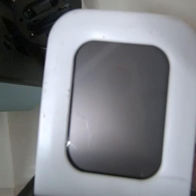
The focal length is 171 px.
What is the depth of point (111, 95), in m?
0.072
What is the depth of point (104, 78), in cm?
7.2
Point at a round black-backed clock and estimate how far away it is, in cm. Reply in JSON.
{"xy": [48, 2], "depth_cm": 18.6}
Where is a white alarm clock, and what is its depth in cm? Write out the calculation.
Position in the image: (119, 109)
Opposite edges: (40, 117), (195, 129)
Span in pixels = √((195 − 40)² + (129 − 117)²) = 155 px
True span ≈ 6.5 cm
Depth = focal length × true span ÷ span in pixels = 171 × 6.5 ÷ 155 = 7.2 cm
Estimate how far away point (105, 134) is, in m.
0.072
